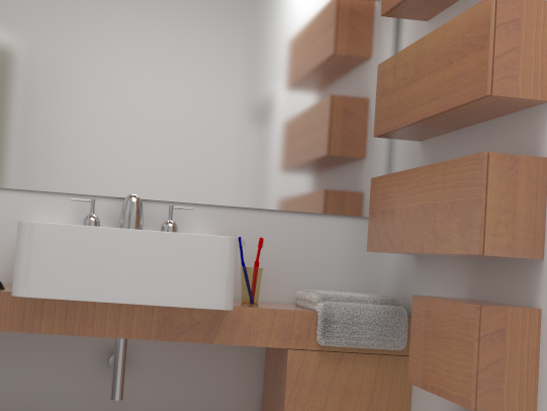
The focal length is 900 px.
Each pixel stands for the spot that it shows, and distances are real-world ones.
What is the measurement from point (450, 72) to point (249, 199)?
1.04 metres

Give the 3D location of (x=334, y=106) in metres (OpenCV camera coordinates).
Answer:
(0.22, -0.36, 3.30)

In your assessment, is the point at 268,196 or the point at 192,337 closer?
the point at 192,337

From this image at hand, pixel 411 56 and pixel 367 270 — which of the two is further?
pixel 367 270

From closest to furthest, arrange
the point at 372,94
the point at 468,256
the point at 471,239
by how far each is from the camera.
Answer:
the point at 471,239, the point at 468,256, the point at 372,94

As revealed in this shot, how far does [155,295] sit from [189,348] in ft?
2.01

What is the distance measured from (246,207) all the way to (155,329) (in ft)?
2.09

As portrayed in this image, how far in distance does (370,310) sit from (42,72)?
139 cm

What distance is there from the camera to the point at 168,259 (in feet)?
8.60

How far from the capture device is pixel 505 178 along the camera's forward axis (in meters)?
2.18

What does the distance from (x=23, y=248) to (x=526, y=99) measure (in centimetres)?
142

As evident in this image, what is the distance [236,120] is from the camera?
3.23 meters

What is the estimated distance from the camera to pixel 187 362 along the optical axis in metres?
3.16

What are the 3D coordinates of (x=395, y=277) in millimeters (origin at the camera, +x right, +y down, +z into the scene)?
(426, 253, 3185)

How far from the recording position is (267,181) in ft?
10.6

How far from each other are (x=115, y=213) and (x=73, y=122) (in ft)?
1.15

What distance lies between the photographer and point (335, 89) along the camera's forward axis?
331 centimetres

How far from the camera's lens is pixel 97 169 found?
3.12 m

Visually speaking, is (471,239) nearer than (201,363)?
Yes

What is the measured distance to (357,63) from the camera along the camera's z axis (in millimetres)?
3332

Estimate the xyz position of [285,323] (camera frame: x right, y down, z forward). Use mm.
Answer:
(37, 375, 2877)

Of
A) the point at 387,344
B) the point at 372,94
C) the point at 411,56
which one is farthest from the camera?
the point at 372,94

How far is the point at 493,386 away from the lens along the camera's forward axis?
2148 millimetres
